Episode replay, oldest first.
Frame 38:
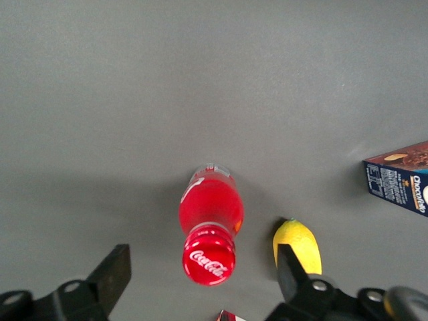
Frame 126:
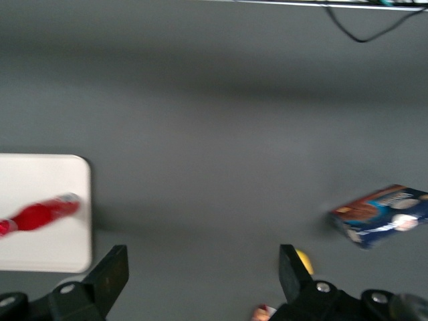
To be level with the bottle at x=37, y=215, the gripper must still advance 29.4 cm.
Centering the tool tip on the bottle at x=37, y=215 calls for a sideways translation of 31.6 cm to the left.
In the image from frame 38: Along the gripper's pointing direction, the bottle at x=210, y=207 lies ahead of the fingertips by 2.8 cm.
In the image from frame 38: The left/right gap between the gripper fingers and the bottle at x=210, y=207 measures 0.5 cm to the right.
